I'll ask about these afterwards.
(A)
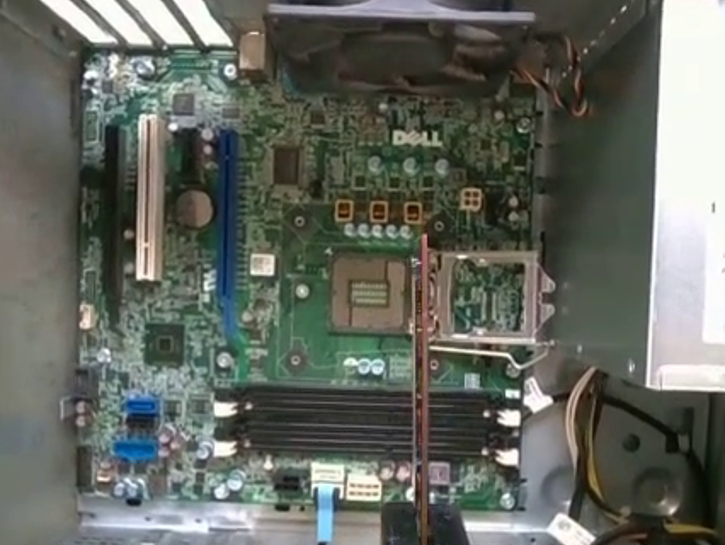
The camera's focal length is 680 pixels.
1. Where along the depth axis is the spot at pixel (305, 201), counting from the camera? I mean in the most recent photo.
Approximately 36.6 centimeters.
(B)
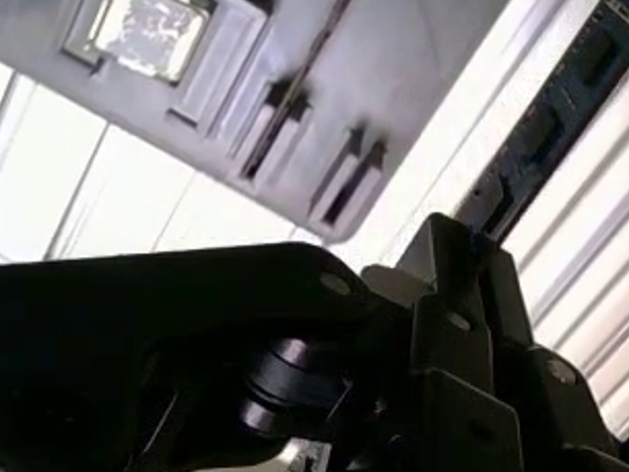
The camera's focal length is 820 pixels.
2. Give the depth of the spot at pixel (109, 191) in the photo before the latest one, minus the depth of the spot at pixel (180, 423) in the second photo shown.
26.6 centimeters.
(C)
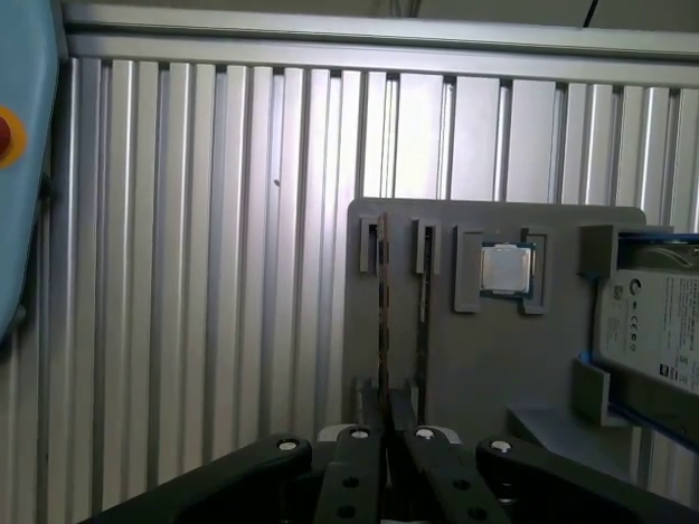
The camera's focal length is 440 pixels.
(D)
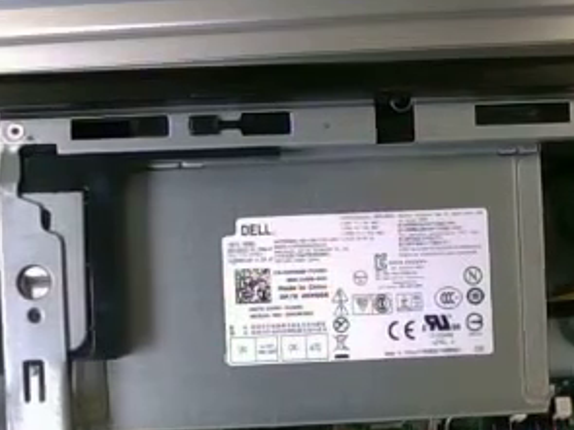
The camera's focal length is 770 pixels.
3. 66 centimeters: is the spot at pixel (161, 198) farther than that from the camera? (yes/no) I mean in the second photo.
No.
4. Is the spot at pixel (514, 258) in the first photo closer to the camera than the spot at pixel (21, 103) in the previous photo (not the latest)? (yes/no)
No.
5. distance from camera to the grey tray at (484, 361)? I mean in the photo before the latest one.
Approximately 30.5 centimeters.
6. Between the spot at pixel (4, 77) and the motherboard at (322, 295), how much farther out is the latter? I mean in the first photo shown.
Approximately 6.0 centimeters.
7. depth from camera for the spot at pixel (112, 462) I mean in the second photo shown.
Approximately 7.2 centimeters.
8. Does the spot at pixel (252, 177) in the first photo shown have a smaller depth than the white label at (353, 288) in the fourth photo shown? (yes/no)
No.
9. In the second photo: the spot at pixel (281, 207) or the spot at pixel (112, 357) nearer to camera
The spot at pixel (112, 357).
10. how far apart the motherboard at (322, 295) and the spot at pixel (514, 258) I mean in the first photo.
Approximately 10.4 centimeters.
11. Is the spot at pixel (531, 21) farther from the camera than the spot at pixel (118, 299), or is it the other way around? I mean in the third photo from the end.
The spot at pixel (531, 21).
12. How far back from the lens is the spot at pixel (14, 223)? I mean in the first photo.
Approximately 31.2 centimeters.
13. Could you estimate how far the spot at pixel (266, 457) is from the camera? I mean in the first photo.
Approximately 35.8 centimeters.
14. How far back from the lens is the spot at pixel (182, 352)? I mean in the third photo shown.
Approximately 31.3 centimeters.
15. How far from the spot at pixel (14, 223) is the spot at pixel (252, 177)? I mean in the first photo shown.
Approximately 11.9 centimeters.
